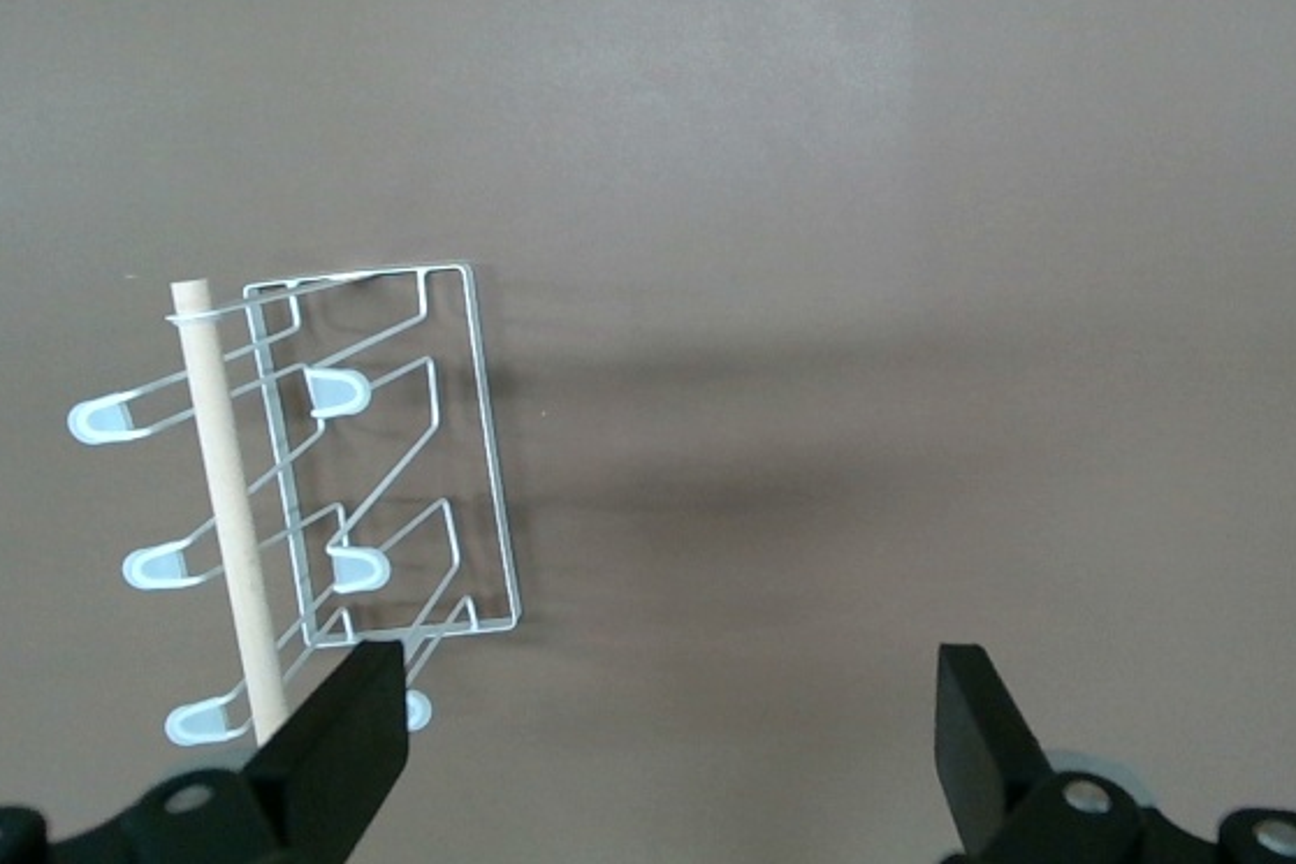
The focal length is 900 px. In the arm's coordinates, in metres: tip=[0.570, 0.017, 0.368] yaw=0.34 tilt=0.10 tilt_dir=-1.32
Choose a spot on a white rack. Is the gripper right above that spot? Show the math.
White rack: at (341, 573)
Where the gripper would land: (721, 309)
Error right in the picture: about -0.164 m
Error up in the picture: about -0.087 m
Picture right, in the arm's axes = (cos(yaw), sin(yaw)) = (cos(0.34), sin(0.34)) = (0.943, 0.333)
Picture up, in the arm's axes = (-sin(yaw), cos(yaw)) = (-0.333, 0.943)
Move = error right * picture right + error up * picture up = -0.164 * (0.943, 0.333) + (-0.087) * (-0.333, 0.943) = (-0.126, -0.137) m
New position = tip + move = (0.570, 0.017) + (-0.126, -0.137) = (0.444, -0.120) m
Distance to move = sqrt((-0.126)^2 + (-0.137)^2) = 0.186 m
Lined up (within 0.02 m)? 0.186 >= 0.02, so no
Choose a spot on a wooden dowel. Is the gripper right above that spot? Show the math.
Wooden dowel: at (193, 295)
Where the gripper would land: (721, 309)
Error right in the picture: about -0.211 m
Error up in the picture: about 0.037 m
Picture right, in the arm's axes = (cos(yaw), sin(yaw)) = (cos(0.34), sin(0.34)) = (0.943, 0.333)
Picture up, in the arm's axes = (-sin(yaw), cos(yaw)) = (-0.333, 0.943)
Move = error right * picture right + error up * picture up = -0.211 * (0.943, 0.333) + 0.037 * (-0.333, 0.943) = (-0.211, -0.035) m
New position = tip + move = (0.570, 0.017) + (-0.211, -0.035) = (0.359, -0.018) m
Distance to move = sqrt((-0.211)^2 + (-0.035)^2) = 0.214 m
Lined up (within 0.02 m)? 0.214 >= 0.02, so no
